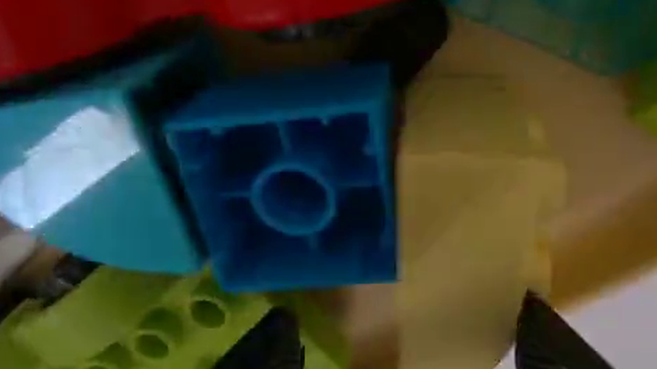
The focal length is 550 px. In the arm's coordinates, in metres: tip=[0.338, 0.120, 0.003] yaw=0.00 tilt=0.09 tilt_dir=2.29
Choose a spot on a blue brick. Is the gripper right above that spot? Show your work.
Blue brick: at (285, 182)
Going straight down, the gripper lands at: (408, 330)
Offset right in the image ≈ -0.019 m
Offset up in the image ≈ 0.029 m
Image right, in the arm's axes = (cos(yaw), sin(yaw)) = (cos(0.00), sin(0.00)) = (1.000, 0.000)
Image up, in the arm's axes = (-sin(yaw), cos(yaw)) = (0.000, 1.000)
Move = offset right × image right + offset up × image up = -0.019 × (1.000, 0.000) + 0.029 × (0.000, 1.000) = (-0.019, 0.029) m
Target = tip + move = (0.338, 0.120) + (-0.019, 0.029) = (0.319, 0.149) m
Distance to move = √((-0.019)² + 0.029²) = 0.035 m
Lined up (within 0.02 m)? 0.035 ≥ 0.02, so no
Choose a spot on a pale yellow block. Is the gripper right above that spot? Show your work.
Pale yellow block: at (464, 227)
Going straight down, the gripper lands at: (408, 330)
Offset right in the image ≈ 0.009 m
Offset up in the image ≈ 0.024 m
Image right, in the arm's axes = (cos(yaw), sin(yaw)) = (cos(0.00), sin(0.00)) = (1.000, 0.000)
Image up, in the arm's axes = (-sin(yaw), cos(yaw)) = (0.000, 1.000)
Move = offset right × image right + offset up × image up = 0.009 × (1.000, 0.000) + 0.024 × (0.000, 1.000) = (0.009, 0.024) m
Target = tip + move = (0.338, 0.120) + (0.009, 0.024) = (0.347, 0.144) m
Distance to move = √(0.009² + 0.024²) = 0.026 m
Lined up (within 0.02 m)? 0.026 ≥ 0.02, so no
